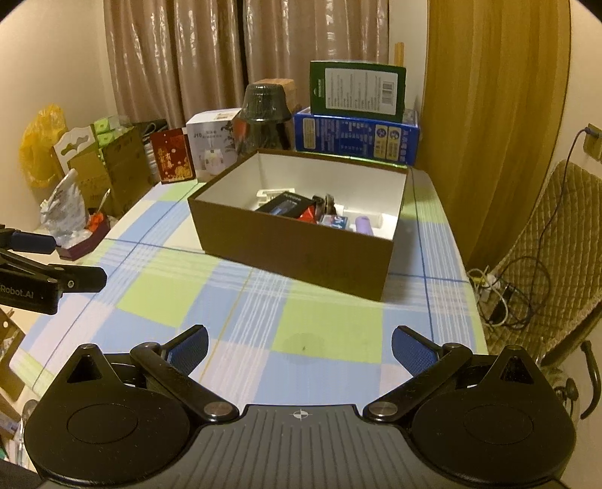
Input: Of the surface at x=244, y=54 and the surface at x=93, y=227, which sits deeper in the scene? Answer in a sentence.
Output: The surface at x=244, y=54 sits farther back.
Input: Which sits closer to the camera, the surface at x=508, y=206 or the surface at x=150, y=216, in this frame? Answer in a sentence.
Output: The nearer one is the surface at x=150, y=216.
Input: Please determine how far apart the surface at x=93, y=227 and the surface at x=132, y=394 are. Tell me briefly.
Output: About 130.1cm apart.
